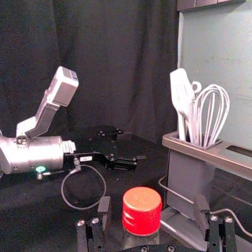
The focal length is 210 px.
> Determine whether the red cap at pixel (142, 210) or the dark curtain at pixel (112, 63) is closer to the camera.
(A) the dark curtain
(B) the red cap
B
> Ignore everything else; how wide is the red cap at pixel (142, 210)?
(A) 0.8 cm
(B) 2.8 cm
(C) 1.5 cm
B
